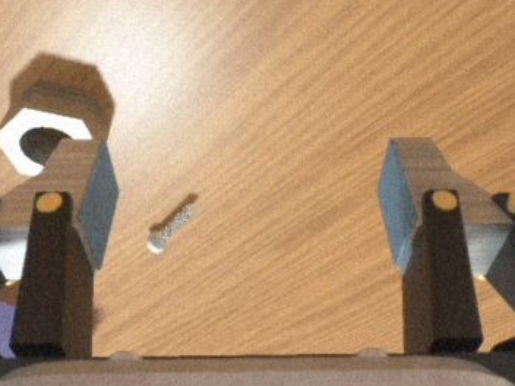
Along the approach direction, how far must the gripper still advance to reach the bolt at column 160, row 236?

Around 6 centimeters forward.

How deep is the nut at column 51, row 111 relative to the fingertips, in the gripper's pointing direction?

It's 5 centimeters.

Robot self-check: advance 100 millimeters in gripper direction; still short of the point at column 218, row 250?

No.

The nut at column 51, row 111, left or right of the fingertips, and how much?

Probably 7 centimeters left.

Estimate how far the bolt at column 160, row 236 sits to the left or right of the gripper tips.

For the bolt at column 160, row 236: 4 centimeters left.

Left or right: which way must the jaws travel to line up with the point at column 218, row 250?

For the point at column 218, row 250, it's left.

